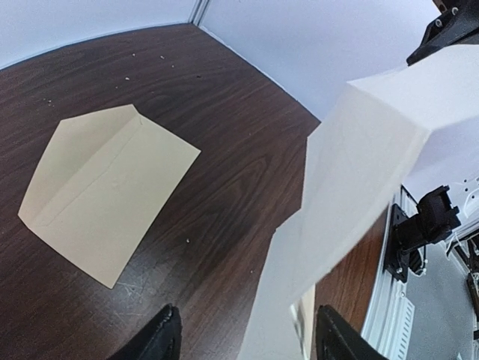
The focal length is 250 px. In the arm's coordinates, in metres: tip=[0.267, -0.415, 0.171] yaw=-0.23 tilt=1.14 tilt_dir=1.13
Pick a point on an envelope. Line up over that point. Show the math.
Envelope: pixel (110, 168)
Spot straight below the gripper: (175, 336)
Offset right in the image ~ -0.110 m
Offset up in the image ~ 0.167 m
Image right, in the arm's axes = (cos(yaw), sin(yaw)) = (cos(-0.23), sin(-0.23)) = (0.974, -0.228)
Image up, in the arm's axes = (-sin(yaw), cos(yaw)) = (0.228, 0.974)
Move = offset right * image right + offset up * image up = -0.110 * (0.974, -0.228) + 0.167 * (0.228, 0.974) = (-0.069, 0.188) m
Goal = tip + move = (0.267, -0.415) + (-0.069, 0.188) = (0.198, -0.227) m
Distance to move = sqrt((-0.069)**2 + 0.188**2) = 0.200 m
Lined up before the move (within 0.02 m)? 0.200 >= 0.02, so no
